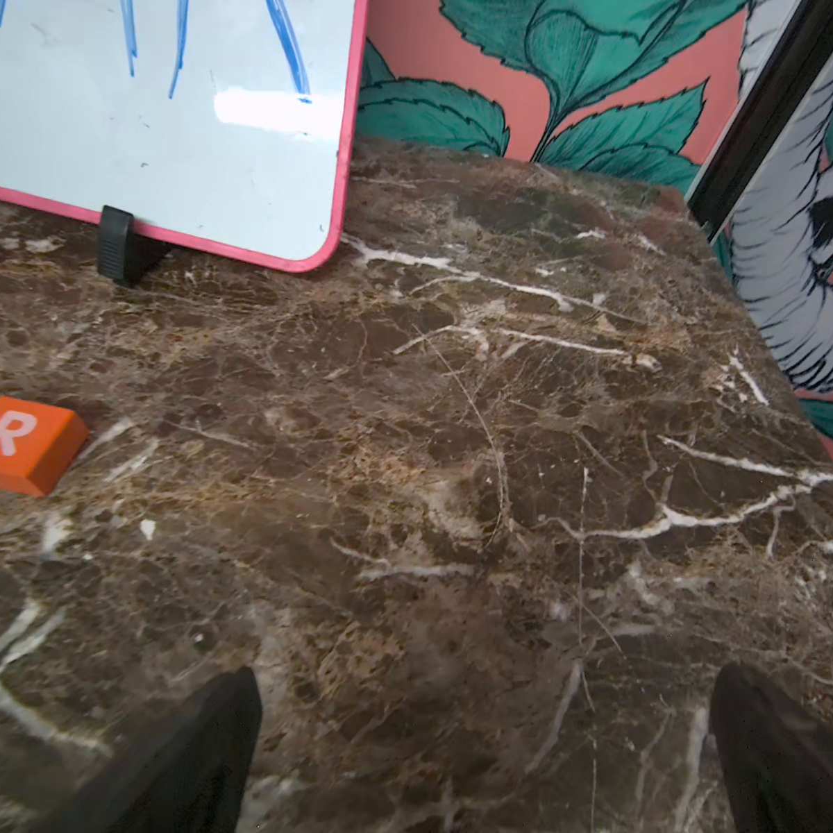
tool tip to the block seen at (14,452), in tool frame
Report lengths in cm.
17.5 centimetres left, then 0.2 centimetres up, then 8.9 centimetres forward
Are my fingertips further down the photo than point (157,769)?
no
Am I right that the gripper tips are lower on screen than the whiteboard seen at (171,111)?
yes
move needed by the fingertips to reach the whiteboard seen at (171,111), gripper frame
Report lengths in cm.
15.0 centimetres left, then 11.5 centimetres up, then 20.2 centimetres forward
